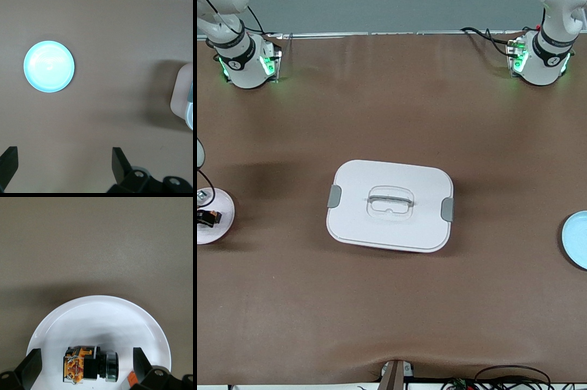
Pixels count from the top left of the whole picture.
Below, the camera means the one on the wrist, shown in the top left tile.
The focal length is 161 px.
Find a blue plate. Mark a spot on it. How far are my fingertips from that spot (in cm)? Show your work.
Where the fingertips would meet: at (64, 156), depth ≈ 16.4 cm
Blue plate: at (49, 67), depth ≈ 59.0 cm
Forward = object depth - fingertip depth = 59.0 - 16.4 = 42.6 cm
Right of the fingertips ≈ -8.3 cm
Down from the fingertips ≈ -16.7 cm
Straight-line distance = sqrt(forward^2 + right^2 + down^2) = sqrt(42.6^2 + (-8.3)^2 + (-16.7)^2) = 46.5 cm
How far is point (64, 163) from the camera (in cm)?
65.5
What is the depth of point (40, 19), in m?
0.572
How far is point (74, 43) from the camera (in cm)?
58.1
